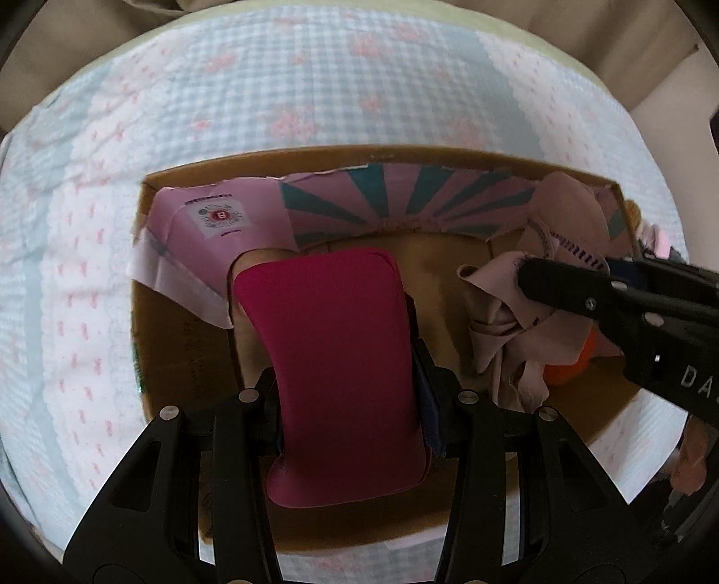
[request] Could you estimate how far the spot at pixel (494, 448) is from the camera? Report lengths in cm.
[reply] About 5.5 centimetres
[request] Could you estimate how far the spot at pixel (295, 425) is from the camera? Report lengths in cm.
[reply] About 8.2 centimetres
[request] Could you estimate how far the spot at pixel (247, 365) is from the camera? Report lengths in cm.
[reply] About 16.5 centimetres
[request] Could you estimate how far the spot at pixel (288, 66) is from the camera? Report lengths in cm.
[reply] About 22.2 centimetres
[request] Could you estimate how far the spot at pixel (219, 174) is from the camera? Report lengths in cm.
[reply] About 10.1 centimetres
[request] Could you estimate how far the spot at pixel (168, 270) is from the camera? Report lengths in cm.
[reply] About 10.8 centimetres
